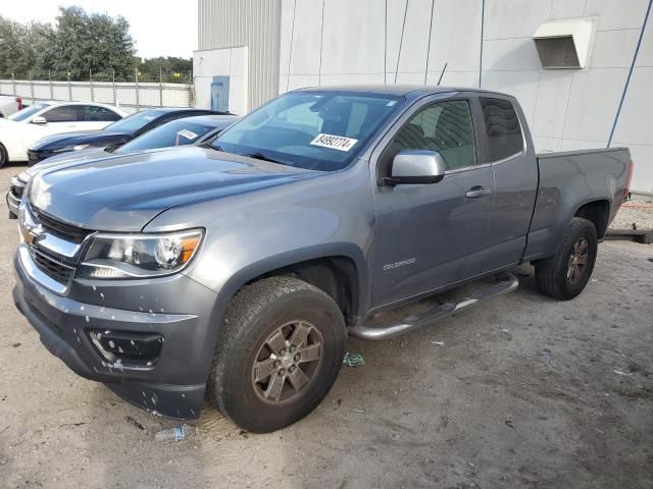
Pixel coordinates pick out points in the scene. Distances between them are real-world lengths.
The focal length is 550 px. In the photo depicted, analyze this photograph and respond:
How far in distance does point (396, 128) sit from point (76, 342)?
2056 mm

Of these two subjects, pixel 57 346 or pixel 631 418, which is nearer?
pixel 57 346

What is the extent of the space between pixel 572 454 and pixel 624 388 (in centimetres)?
100

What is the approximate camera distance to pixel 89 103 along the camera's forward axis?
12.2 meters

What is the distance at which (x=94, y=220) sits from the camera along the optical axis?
7.92ft

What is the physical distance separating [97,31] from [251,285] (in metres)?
56.4

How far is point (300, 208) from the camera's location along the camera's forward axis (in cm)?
271

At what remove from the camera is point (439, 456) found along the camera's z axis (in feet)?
9.16

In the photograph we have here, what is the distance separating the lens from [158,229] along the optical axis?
2324mm

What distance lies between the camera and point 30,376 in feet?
10.9

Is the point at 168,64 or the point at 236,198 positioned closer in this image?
the point at 236,198

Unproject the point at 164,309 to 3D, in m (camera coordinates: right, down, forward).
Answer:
(-0.68, 0.27, 2.32)

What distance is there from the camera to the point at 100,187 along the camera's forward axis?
2.66 meters

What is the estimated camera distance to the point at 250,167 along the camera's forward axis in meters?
3.11

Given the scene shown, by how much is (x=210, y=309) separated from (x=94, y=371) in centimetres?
62

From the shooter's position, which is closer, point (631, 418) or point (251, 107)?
point (631, 418)

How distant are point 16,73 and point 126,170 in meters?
65.7

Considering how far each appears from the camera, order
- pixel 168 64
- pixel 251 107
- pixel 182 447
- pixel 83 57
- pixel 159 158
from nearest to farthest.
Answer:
pixel 182 447
pixel 159 158
pixel 251 107
pixel 83 57
pixel 168 64

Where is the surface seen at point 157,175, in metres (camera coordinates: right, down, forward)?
(-0.88, -0.36, 2.87)

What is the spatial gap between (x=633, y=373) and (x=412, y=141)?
2.25 m

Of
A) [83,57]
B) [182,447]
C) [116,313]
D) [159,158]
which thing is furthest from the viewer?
[83,57]

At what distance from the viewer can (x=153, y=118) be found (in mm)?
8391

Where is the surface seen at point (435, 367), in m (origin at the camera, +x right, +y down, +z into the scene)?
(0.74, 0.84, 3.76)
